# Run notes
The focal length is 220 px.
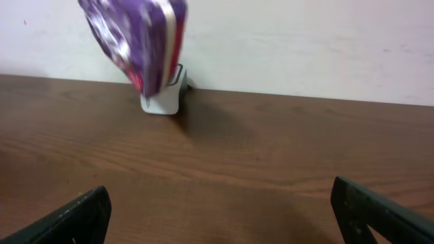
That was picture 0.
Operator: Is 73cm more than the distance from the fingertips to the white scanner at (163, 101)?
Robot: yep
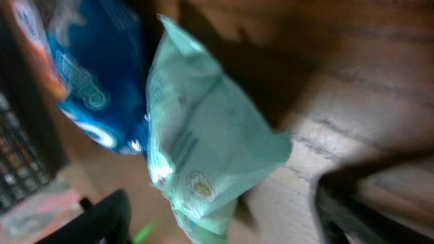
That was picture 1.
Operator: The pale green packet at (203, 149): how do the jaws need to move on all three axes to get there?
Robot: left 0.4cm / up 2.7cm / back 0.1cm
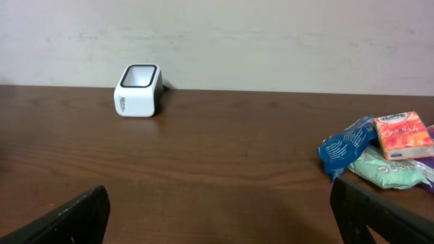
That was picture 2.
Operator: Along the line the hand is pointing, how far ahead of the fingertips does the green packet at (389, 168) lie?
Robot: 17.7cm
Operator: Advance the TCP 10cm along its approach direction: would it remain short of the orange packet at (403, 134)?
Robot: yep
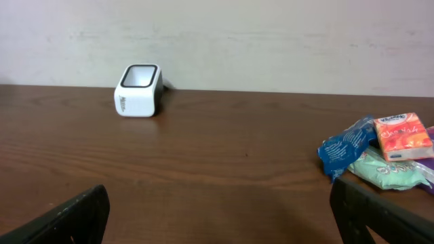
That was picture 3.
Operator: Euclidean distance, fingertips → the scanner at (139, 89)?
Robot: 40.7cm
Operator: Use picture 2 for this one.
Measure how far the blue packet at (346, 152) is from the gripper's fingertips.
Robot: 28.9cm
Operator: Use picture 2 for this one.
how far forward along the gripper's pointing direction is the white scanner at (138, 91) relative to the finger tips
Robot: 36.8cm
